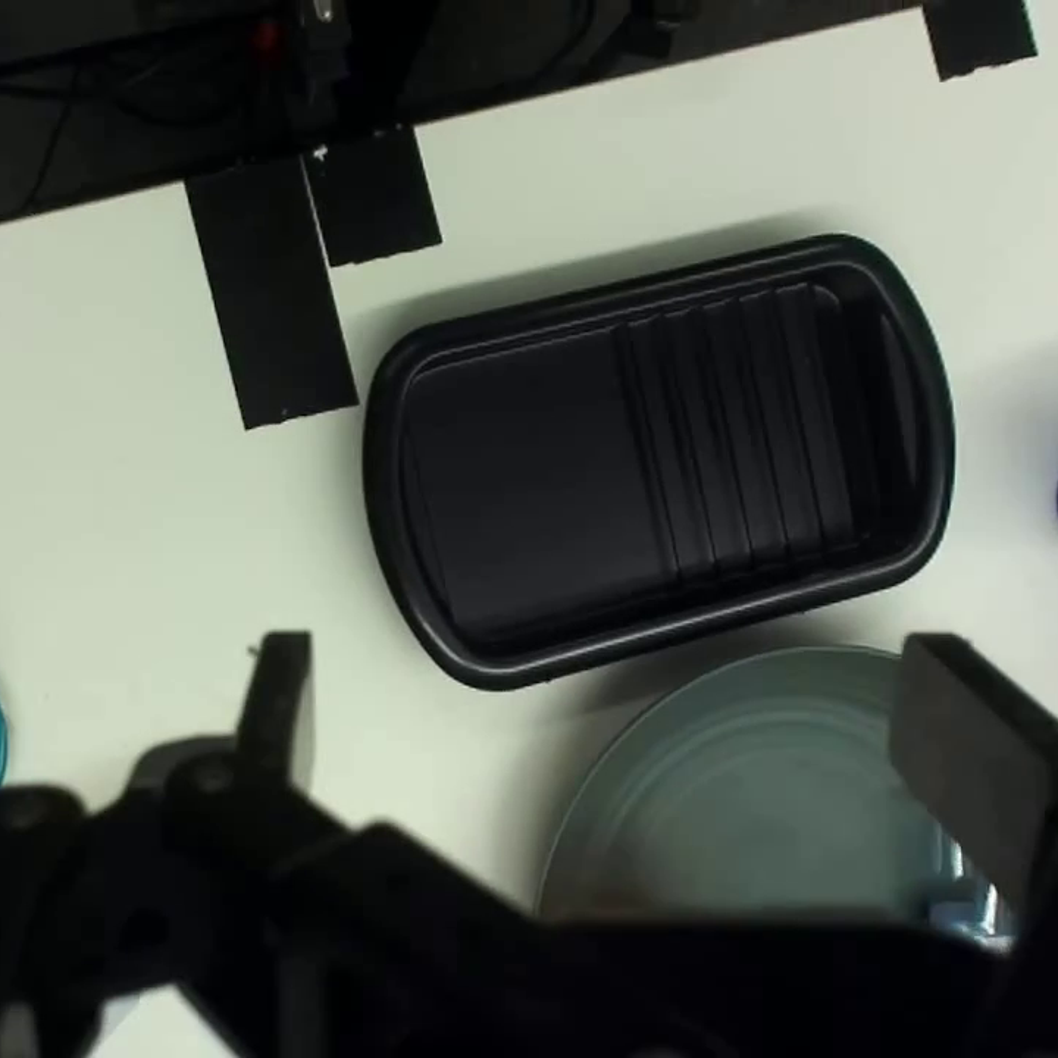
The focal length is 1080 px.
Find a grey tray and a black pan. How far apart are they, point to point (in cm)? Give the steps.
Grey tray: pixel (741, 792), depth: about 49.8 cm
Black pan: pixel (534, 500), depth: about 48.3 cm
Gap across the image: about 16.6 cm
Depth gap = 49.8 - 48.3 = 1.5 cm
Distance = sqrt(gap across the image^2 + depth gap^2) = sqrt(16.6^2 + 1.5^2) = 16.7 cm
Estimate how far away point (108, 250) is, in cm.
45.6
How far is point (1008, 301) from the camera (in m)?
0.50
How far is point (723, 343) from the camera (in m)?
0.49
